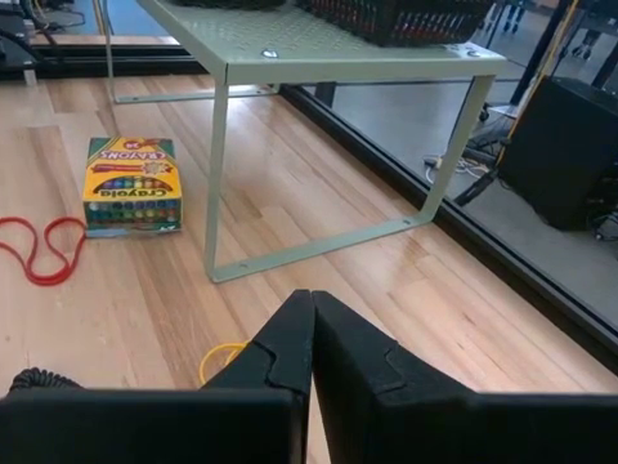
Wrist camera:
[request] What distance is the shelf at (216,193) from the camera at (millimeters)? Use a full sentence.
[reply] From the lens, the shelf at (216,193) is about 254mm away.
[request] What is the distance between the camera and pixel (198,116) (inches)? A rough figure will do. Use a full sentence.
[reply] From the viewpoint of this photo, pixel (198,116) is 20in away.
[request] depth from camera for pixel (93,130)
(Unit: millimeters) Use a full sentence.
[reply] Pixel (93,130) lies at roughly 427mm from the camera.
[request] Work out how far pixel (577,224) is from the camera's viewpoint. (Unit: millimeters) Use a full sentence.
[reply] The estimated depth of pixel (577,224) from the camera is 2149mm.
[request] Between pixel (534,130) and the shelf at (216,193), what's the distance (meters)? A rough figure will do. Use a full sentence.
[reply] The distance separating pixel (534,130) and the shelf at (216,193) is roughly 2.31m.
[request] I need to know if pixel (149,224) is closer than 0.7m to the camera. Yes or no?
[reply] yes
